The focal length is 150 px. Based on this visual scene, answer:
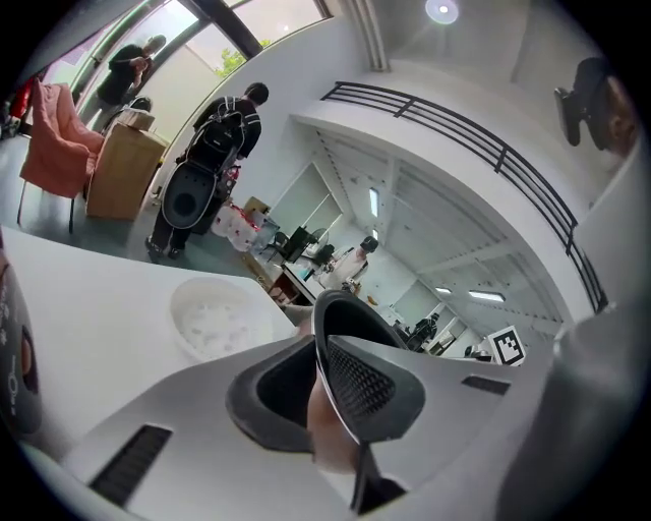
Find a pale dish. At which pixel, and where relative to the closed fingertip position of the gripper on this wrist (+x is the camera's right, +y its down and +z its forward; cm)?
(216, 317), offset (-23.8, 7.3, 17.8)

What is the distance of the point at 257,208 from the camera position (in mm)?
3136

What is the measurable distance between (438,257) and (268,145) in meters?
4.777

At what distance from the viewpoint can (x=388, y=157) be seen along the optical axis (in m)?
2.060

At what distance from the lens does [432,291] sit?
521.7 centimetres

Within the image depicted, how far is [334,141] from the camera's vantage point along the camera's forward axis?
2.695 m

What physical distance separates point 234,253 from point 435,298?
6.745 meters

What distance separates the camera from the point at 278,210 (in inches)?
145.42

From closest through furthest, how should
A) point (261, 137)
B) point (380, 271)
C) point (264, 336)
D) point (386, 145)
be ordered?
point (264, 336) → point (386, 145) → point (261, 137) → point (380, 271)

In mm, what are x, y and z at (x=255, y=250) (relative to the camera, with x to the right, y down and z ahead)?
(-1463, -222, 3299)

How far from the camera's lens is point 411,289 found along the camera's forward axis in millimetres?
5519

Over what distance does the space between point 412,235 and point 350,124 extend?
3222 millimetres

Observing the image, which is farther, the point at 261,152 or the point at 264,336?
the point at 261,152

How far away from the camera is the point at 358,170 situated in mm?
3079

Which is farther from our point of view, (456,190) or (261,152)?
(261,152)

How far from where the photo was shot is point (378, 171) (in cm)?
258.1

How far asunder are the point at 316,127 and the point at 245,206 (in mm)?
2193

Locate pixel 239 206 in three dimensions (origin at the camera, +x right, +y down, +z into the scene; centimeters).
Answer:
(-164.4, -110.8, 280.2)
